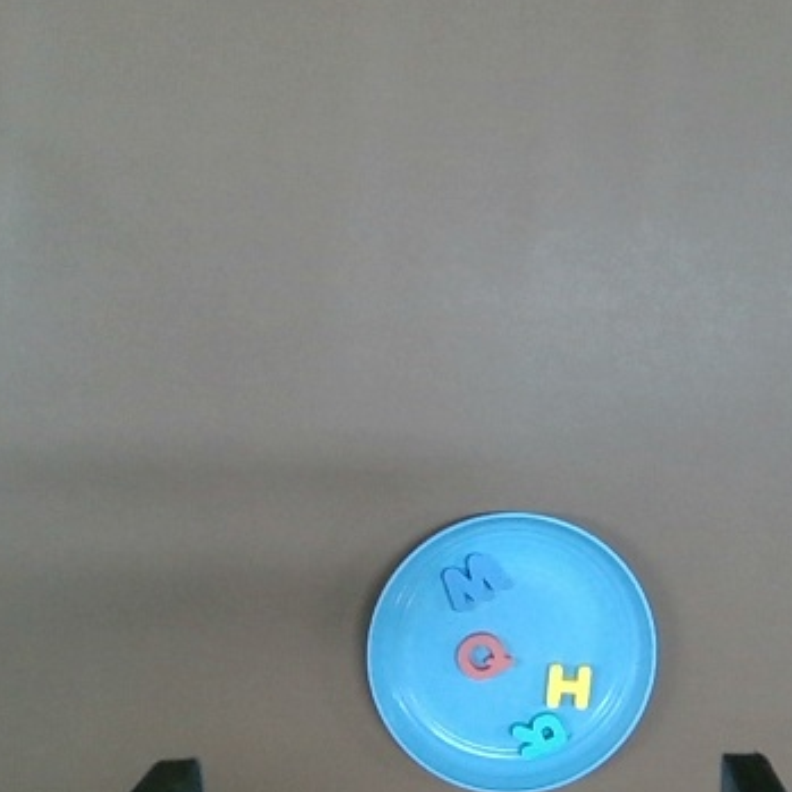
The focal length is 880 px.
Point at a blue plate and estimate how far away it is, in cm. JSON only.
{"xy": [514, 643], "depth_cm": 61.4}
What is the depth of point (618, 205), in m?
0.598
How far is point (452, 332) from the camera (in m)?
0.600
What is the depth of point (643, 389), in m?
0.609
